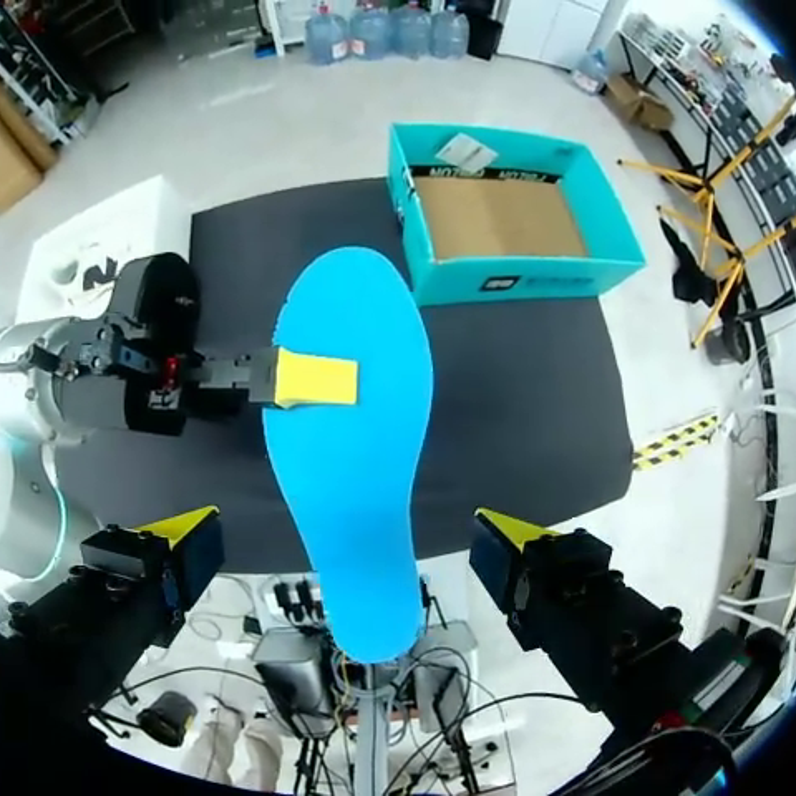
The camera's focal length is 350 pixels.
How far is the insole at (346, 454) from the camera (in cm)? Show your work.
Actual size: about 7.6 cm
Endpoints: (267, 450), (418, 458)
Size in the image = sqrt((418 - 267)^2 + (458 - 450)^2) = 151 px
Distance = focal length * actual size / size in the image = 350 * 7.6 / 151 = 17.6 cm
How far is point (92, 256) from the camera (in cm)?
53.0
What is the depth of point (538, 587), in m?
0.068
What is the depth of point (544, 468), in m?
0.523
